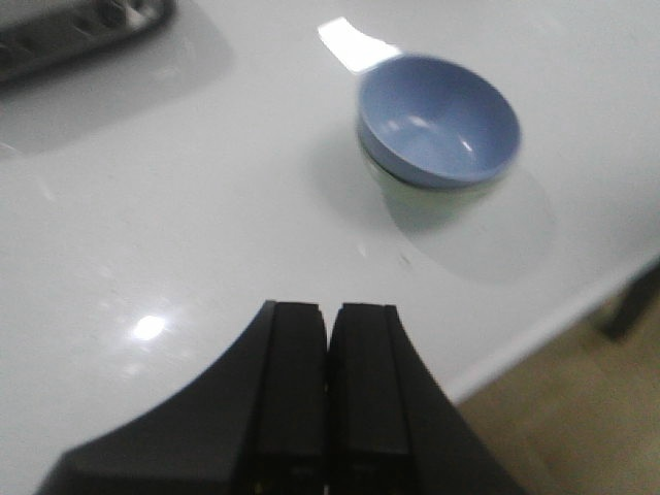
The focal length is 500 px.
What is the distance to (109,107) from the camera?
0.52m

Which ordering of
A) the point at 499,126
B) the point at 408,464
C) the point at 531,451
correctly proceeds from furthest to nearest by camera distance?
the point at 531,451 → the point at 499,126 → the point at 408,464

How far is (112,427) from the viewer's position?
13.35 inches

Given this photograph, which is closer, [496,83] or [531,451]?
[496,83]

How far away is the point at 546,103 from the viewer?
0.52m

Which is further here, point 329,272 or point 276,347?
point 329,272

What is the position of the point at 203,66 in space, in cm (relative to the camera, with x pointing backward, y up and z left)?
(-56.0, 17.4, 14.0)

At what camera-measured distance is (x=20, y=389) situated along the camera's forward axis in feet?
1.16

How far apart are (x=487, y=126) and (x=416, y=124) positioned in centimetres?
6.3

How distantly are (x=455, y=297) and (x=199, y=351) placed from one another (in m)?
0.20

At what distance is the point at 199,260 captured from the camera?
414mm

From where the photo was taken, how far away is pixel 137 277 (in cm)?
40.5

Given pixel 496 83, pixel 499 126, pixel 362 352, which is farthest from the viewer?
pixel 496 83

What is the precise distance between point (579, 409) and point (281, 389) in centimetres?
122.3

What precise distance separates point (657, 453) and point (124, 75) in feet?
3.98

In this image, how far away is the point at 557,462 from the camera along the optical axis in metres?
1.05

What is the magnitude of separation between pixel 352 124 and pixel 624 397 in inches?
39.54

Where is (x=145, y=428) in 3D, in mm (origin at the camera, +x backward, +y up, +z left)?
(-71, -28, 26)

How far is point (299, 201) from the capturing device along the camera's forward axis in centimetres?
44.8

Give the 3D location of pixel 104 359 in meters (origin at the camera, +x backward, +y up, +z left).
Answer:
(-0.366, -0.097, 0.162)

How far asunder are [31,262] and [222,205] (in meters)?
0.16

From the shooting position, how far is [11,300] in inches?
15.57

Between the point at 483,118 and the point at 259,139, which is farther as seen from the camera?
the point at 259,139
